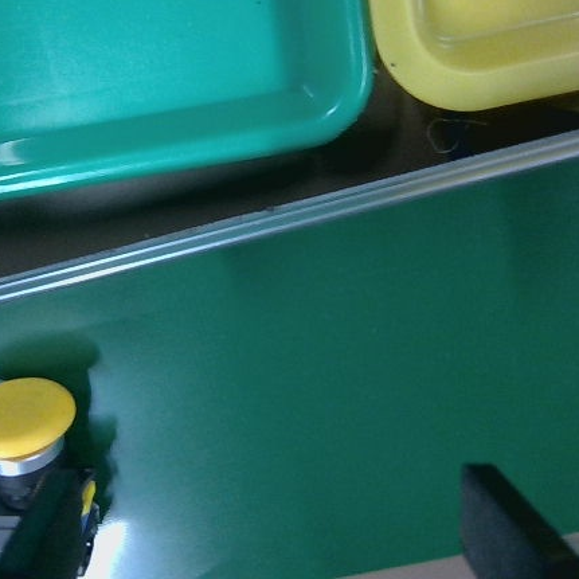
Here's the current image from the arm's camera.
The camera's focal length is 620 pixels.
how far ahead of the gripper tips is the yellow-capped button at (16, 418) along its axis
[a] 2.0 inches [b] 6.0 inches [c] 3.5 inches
a
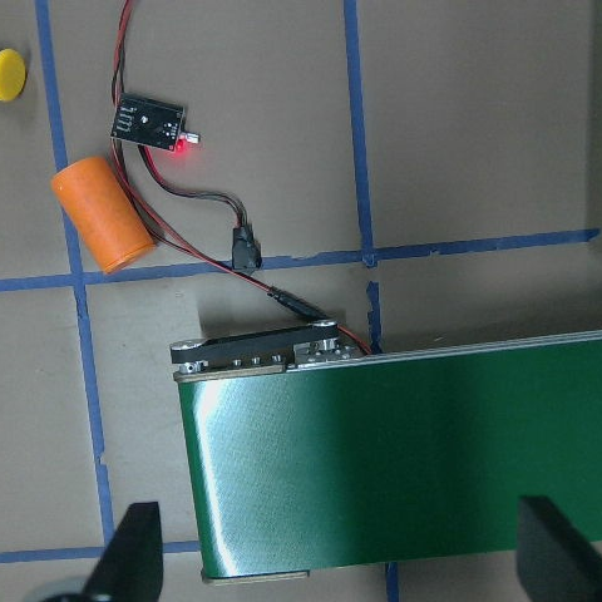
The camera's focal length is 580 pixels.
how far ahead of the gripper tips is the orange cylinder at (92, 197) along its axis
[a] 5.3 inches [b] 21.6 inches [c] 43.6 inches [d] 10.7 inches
d
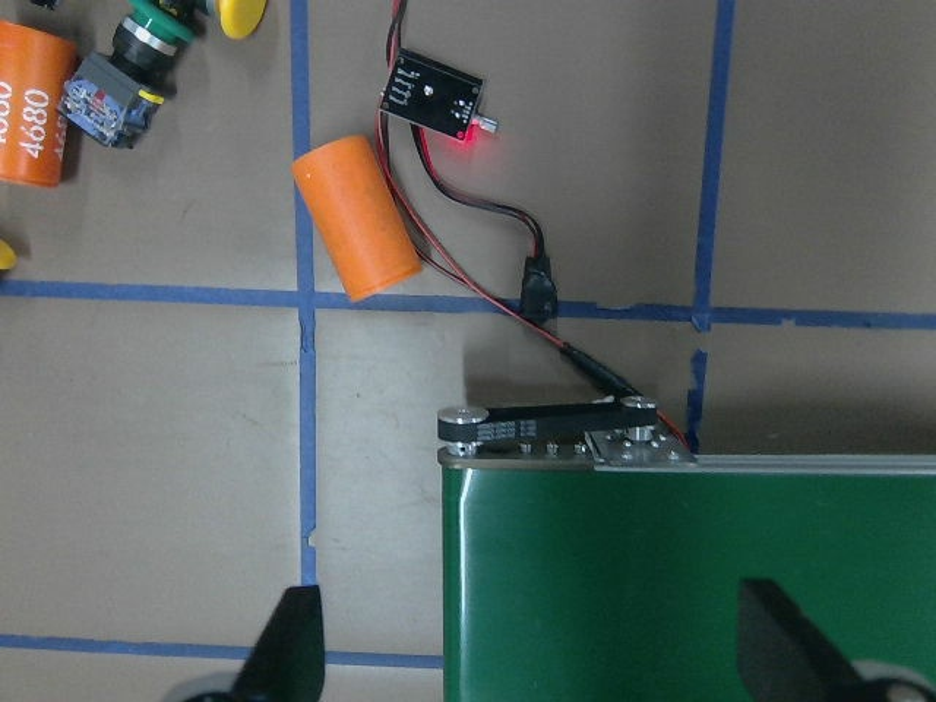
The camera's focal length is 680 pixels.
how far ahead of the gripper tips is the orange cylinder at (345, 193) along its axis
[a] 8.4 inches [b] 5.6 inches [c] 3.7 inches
a
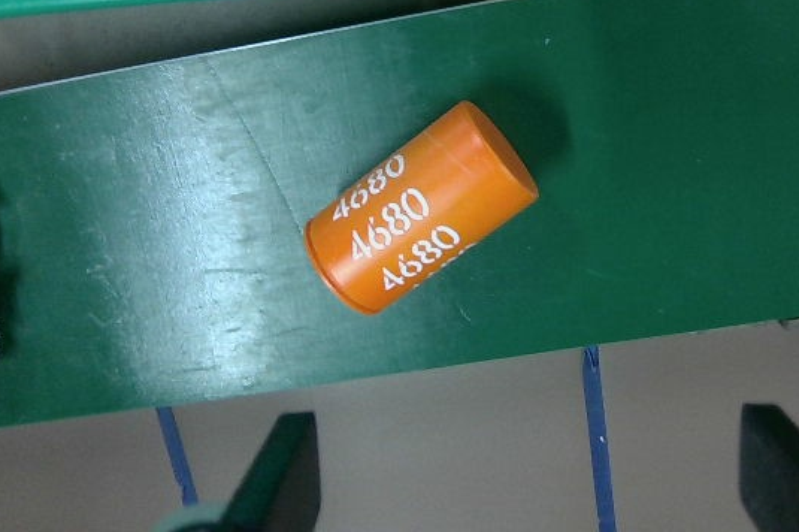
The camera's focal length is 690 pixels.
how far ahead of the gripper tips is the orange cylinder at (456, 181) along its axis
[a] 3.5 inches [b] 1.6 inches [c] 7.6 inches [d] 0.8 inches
a
